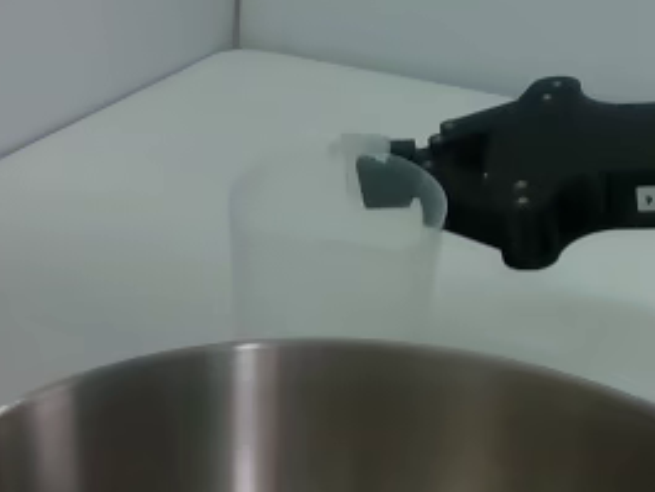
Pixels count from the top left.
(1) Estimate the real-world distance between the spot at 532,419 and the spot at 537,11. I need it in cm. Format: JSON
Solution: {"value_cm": 54.5}
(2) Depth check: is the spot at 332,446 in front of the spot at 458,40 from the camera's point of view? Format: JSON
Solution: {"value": true}
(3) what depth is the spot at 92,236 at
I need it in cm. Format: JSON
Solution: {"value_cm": 68.4}
